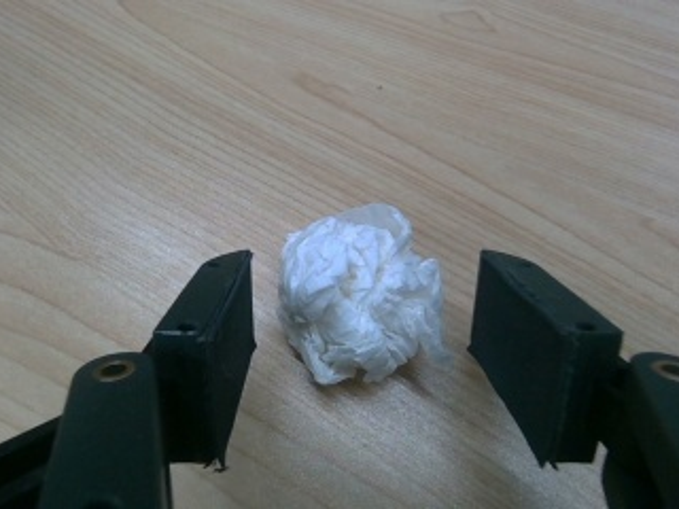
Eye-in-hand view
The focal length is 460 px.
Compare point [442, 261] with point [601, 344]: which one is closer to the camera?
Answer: Point [601, 344]
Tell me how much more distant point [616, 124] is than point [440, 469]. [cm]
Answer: 4.6 centimetres
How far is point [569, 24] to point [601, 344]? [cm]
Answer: 15.5 centimetres
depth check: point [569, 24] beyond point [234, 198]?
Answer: Yes
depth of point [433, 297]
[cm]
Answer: 10.3 centimetres
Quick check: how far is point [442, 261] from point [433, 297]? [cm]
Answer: 2.9 centimetres
